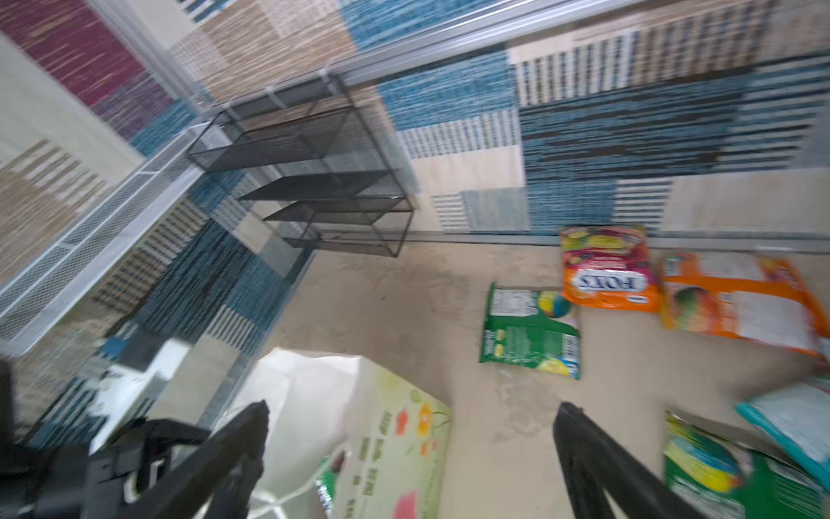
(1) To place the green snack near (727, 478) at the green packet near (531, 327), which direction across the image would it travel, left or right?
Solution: left
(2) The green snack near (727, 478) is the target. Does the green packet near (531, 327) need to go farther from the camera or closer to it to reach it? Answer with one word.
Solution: closer
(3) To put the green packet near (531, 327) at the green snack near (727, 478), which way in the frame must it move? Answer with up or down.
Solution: down
